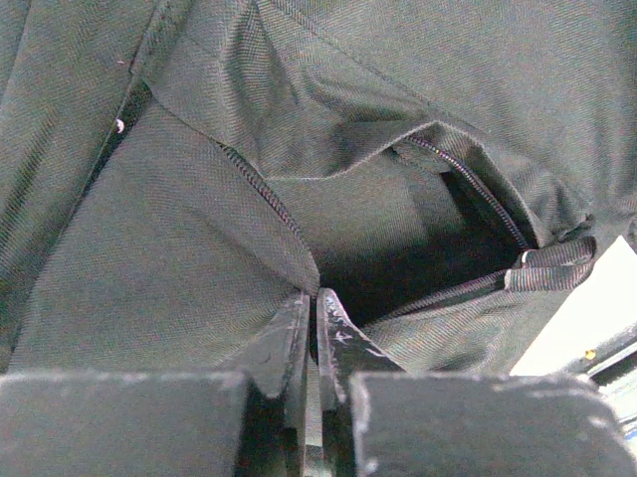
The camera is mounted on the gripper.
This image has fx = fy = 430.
How far back from the lens is point <521, 104>, in metres?
=> about 0.22 m
How much further from the camera does point <497, 209> appear to be than point <6, 169>, in metres?
=> about 0.06 m
How far back from the lens is point <3, 264>, in metres?
=> about 0.17 m
How much more remote from the camera is point <562, 226> than point <290, 330>, in metres?
=> about 0.13 m
what depth is point <147, 194> at
I need it in metres.
=> about 0.17 m
